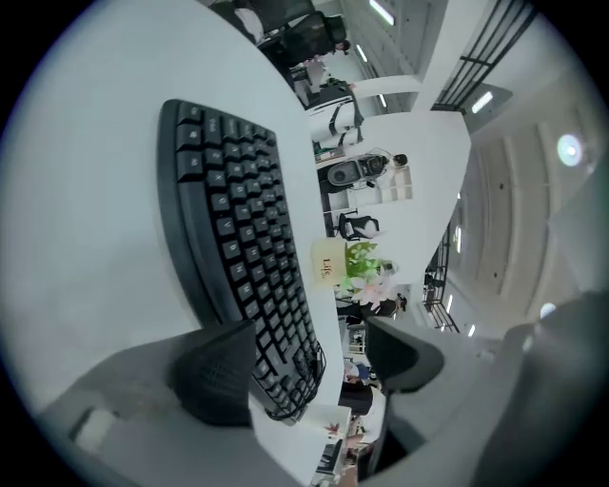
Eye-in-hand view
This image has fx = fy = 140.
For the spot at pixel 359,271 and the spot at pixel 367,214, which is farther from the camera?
The spot at pixel 367,214.
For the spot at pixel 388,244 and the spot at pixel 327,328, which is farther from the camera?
The spot at pixel 388,244.
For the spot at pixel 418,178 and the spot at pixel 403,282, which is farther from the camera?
The spot at pixel 403,282.
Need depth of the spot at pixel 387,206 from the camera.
2.6 metres.
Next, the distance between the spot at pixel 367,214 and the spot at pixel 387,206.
0.4 metres.
